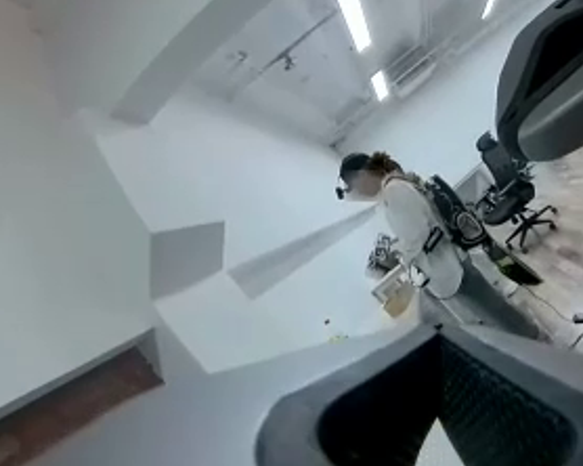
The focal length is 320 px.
Please tell me the depth of the point at 569,271 as seen from the camera. (Unit: feet) Number only.
5
Please tell me the depth of the point at 481,278 as seen from the camera. (Unit: feet) Number only.
4
Please tell me the depth of the point at 223,24 as seen from the camera. (Unit: feet) Number only.
4
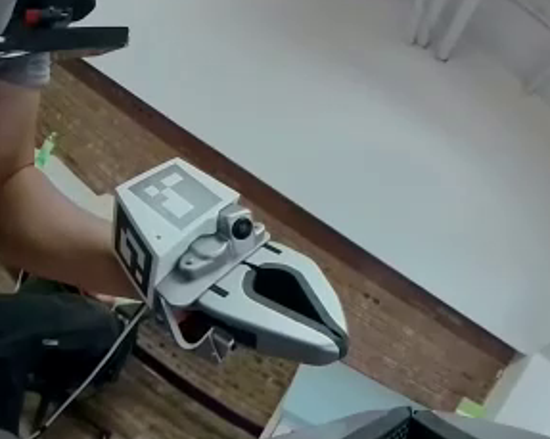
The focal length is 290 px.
Please tell me the depth of the point at 541,138 as seen from the camera. (Unit: feet) Number only.
5
Please tell me the depth of the point at 215,407 as seen from the camera. (Unit: feet) Number only.
6
Please tell me the depth of the point at 236,94 as seen from the camera. (Unit: feet) Number only.
6
